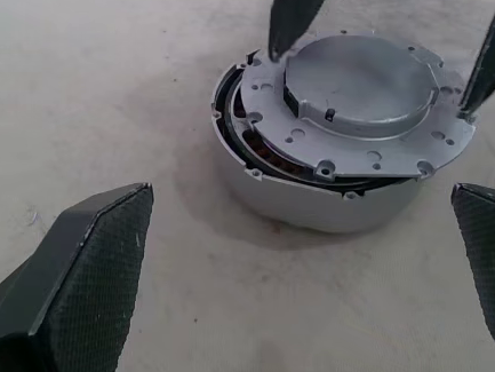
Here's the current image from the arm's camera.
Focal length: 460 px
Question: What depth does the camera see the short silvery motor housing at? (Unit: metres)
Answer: 0.162

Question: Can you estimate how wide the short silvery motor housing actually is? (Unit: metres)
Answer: 0.090

